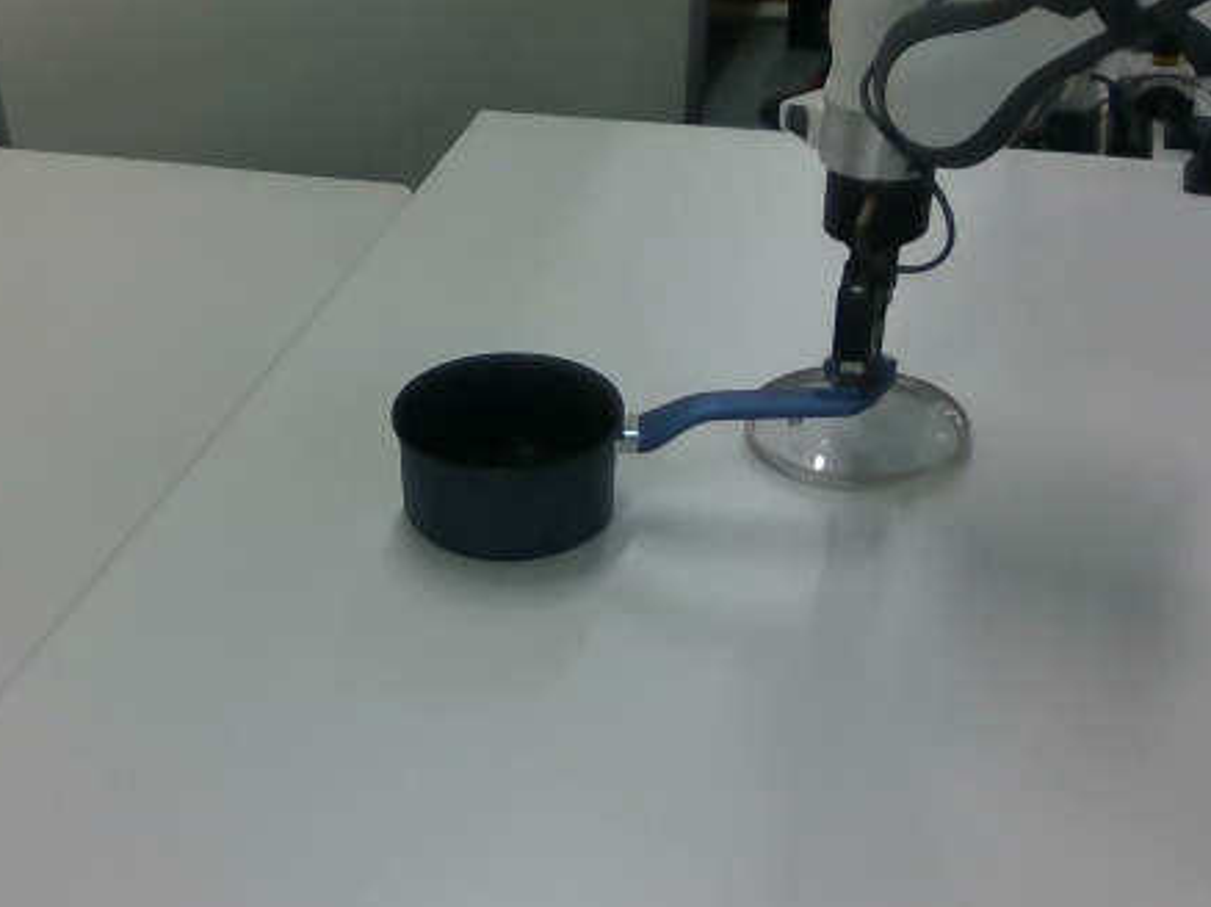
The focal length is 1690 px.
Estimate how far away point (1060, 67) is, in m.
0.97
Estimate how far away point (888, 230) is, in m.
1.20
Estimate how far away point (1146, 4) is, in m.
0.94
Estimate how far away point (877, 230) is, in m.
1.20
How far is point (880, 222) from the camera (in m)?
1.19
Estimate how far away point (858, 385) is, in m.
1.26
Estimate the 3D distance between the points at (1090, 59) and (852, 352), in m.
0.30
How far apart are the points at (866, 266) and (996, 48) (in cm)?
24.3
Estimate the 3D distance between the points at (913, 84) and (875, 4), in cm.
11.2
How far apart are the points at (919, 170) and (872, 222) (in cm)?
4.8
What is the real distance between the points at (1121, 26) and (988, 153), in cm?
10.7
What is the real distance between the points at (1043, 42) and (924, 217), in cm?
23.5
